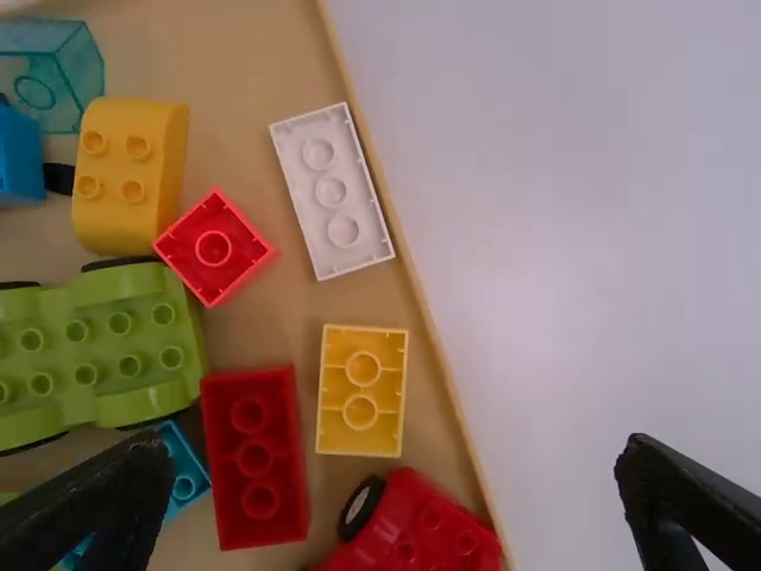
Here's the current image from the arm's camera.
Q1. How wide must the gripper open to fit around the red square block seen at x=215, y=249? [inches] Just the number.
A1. 1.2

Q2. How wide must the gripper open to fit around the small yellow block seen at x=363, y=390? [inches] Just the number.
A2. 1.2

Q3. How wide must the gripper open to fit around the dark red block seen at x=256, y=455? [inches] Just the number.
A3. 1.4

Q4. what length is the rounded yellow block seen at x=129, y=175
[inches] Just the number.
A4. 2.4

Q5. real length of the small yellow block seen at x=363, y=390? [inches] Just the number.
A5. 1.9

